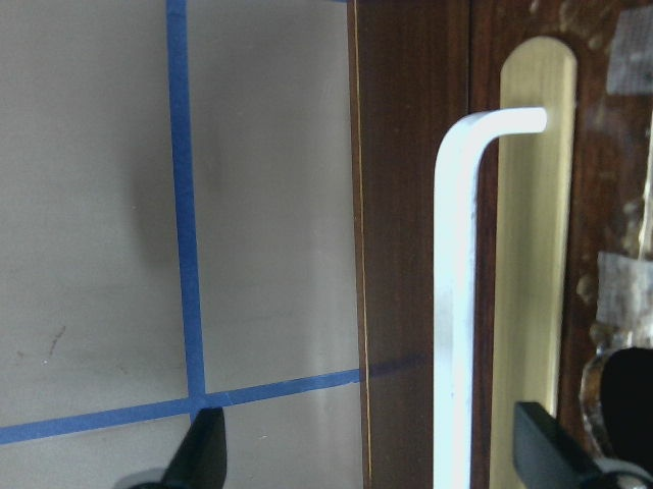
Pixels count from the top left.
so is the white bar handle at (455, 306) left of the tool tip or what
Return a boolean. False
